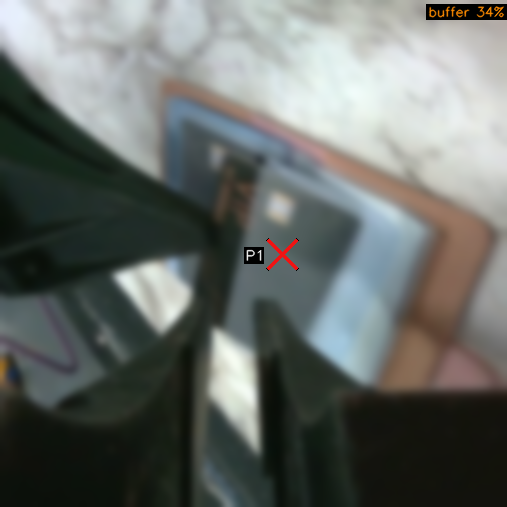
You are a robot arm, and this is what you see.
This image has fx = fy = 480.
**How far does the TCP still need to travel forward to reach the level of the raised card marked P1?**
1.2 inches

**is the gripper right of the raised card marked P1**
no

